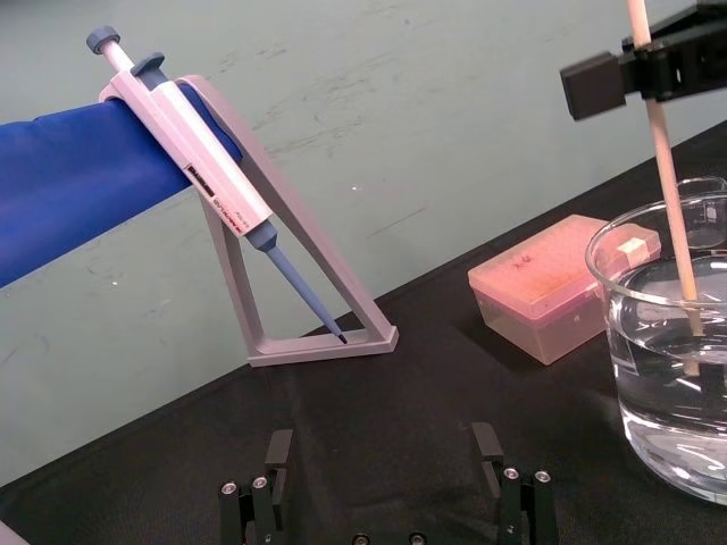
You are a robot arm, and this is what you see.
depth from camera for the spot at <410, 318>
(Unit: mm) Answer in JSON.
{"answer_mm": 426}

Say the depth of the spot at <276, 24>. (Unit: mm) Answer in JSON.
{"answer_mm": 596}

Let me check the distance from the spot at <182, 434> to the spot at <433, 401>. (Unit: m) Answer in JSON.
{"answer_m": 0.235}

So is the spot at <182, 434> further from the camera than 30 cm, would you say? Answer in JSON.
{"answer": true}

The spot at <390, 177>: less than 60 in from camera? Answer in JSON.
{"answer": true}

